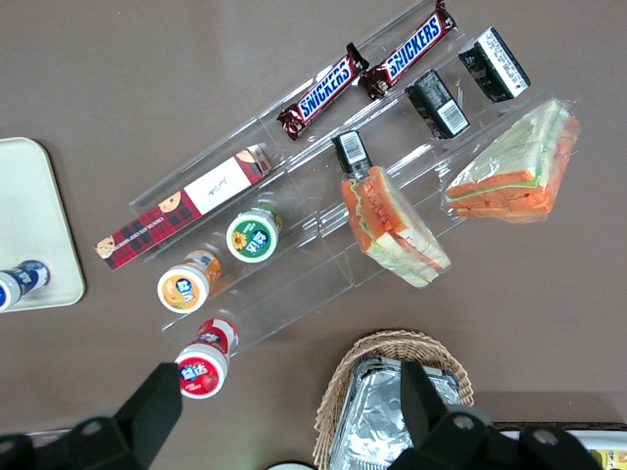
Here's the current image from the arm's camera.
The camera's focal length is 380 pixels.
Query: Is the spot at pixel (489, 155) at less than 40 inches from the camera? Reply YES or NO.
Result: YES
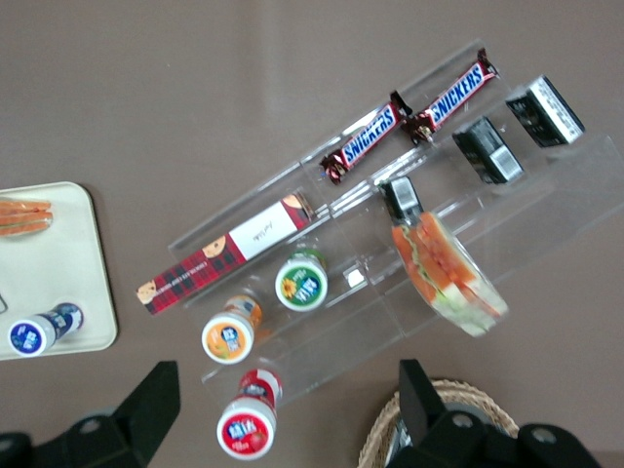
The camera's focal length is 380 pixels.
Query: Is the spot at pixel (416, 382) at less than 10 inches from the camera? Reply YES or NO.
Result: YES
